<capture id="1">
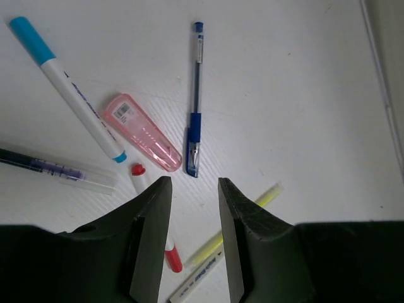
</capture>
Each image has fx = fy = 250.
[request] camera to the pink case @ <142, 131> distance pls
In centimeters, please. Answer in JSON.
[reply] {"value_cm": 21.2}
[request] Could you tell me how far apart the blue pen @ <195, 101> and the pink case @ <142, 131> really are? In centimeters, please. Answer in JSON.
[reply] {"value_cm": 6.4}
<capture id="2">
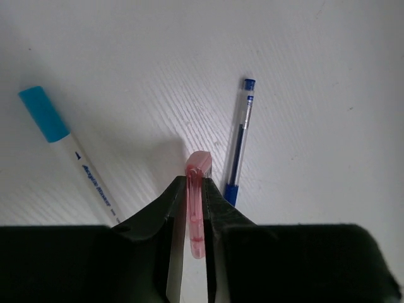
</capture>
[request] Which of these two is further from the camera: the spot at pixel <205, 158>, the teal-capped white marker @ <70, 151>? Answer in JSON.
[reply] {"value": "spot at pixel <205, 158>"}
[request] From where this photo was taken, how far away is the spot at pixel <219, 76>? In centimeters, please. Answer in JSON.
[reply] {"value_cm": 18.0}
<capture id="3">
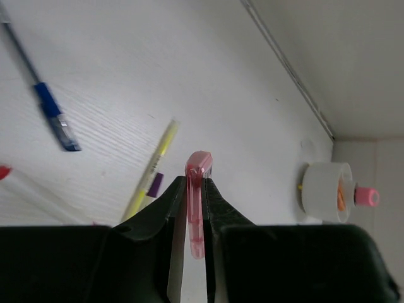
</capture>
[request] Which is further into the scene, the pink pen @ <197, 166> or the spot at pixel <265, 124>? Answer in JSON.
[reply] {"value": "spot at pixel <265, 124>"}
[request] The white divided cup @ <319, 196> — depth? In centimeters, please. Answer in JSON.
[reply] {"value_cm": 57.6}
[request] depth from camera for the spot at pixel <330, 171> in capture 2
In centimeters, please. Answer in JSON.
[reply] {"value_cm": 25.7}
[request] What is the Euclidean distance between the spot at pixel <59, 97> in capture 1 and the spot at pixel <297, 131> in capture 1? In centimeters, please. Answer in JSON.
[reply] {"value_cm": 27.3}
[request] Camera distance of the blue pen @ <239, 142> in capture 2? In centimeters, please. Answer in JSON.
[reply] {"value_cm": 19.7}
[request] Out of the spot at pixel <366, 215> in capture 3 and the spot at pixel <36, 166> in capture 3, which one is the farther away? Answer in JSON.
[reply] {"value": "spot at pixel <366, 215> in capture 3"}
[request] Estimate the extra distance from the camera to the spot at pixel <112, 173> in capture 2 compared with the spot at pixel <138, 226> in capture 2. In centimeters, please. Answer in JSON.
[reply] {"value_cm": 9.0}
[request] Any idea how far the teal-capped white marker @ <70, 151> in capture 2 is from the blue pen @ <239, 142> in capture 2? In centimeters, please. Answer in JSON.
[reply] {"value_cm": 12.0}
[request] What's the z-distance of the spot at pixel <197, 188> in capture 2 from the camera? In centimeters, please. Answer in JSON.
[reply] {"value_cm": 16.0}
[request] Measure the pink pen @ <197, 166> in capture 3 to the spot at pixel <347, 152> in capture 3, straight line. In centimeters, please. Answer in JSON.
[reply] {"value_cm": 88.4}
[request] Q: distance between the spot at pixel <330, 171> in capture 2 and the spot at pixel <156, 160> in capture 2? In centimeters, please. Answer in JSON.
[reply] {"value_cm": 18.5}
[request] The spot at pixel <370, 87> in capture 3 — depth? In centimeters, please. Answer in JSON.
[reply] {"value_cm": 59.7}
